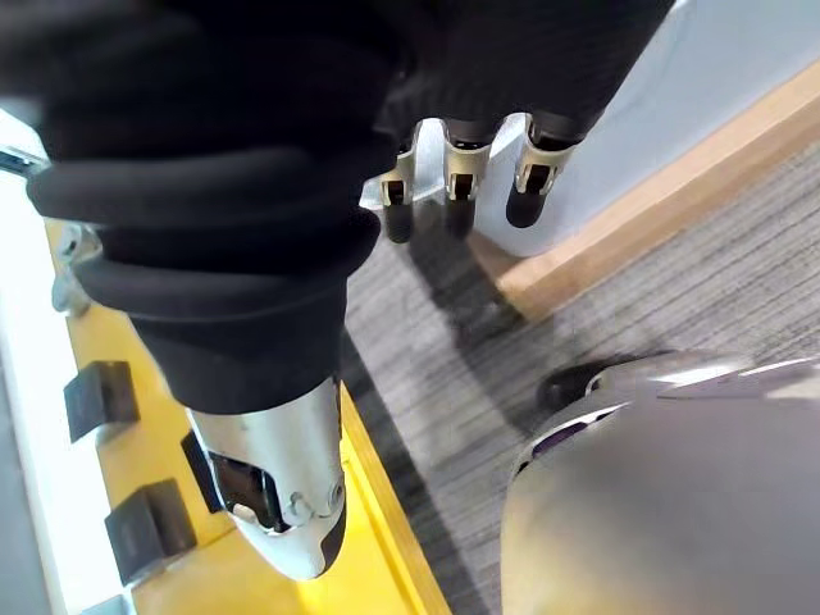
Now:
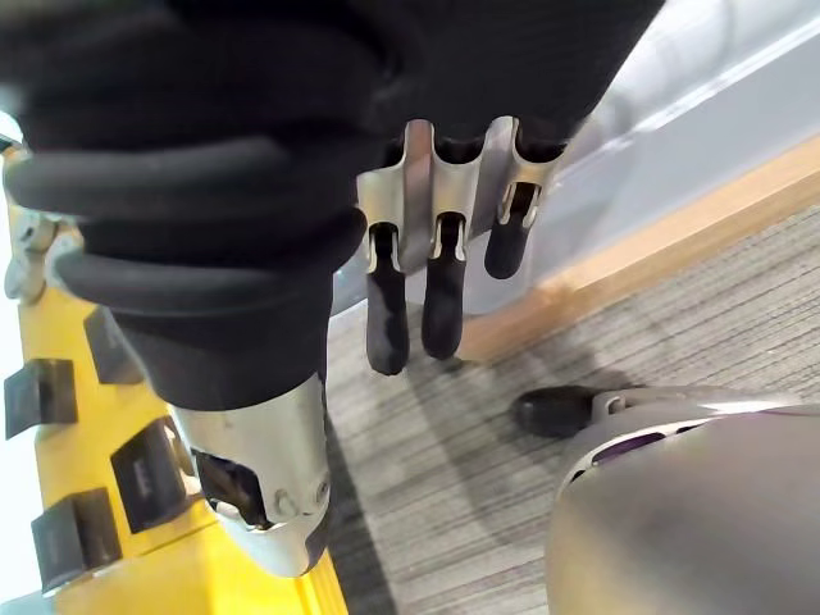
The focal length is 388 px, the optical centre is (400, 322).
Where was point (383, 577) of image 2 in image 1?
[453, 545]
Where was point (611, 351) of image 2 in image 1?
[662, 292]
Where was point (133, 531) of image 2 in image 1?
[212, 511]
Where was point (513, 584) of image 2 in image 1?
hidden
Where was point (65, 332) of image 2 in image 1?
[118, 336]
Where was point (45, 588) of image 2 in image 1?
[125, 582]
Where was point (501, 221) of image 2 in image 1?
moved
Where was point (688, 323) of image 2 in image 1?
[738, 253]
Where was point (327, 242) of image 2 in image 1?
on the gripper
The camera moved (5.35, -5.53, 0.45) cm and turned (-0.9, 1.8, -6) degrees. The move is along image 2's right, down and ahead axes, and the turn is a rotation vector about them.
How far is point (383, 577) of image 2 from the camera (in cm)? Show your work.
Same point in image 1: (453, 545)
Lens distortion: small
Without the rotation = (453, 545) rotated by (0.9, -1.8, 6) degrees = (417, 540)
Shift in y = 540 - 577 = -37 px
Pixels from centre = 540 - 322 = 218 px
Depth = (focal length · move down - pixels from centre · move ahead) / shift = (388 · (-5.53) - 218 · 0.45) / (-37) = (-2145.64 - 98.1) / (-37) = -2243.74 / (-37) = 60.6 cm
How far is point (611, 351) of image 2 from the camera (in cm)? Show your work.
Same point in image 1: (662, 292)
Lens distortion: small
Without the rotation = (662, 292) rotated by (0.9, -1.8, 6) degrees = (647, 313)
Shift in y = 313 - 351 = -38 px
Pixels from centre = 313 - 322 = -9 px
Depth = (focal length · move down - pixels from centre · move ahead) / shift = (388 · (-5.53) - (-9) · 0.45) / (-38) = (-2145.64 - (-4.05)) / (-38) = -2141.59 / (-38) = 56.4 cm
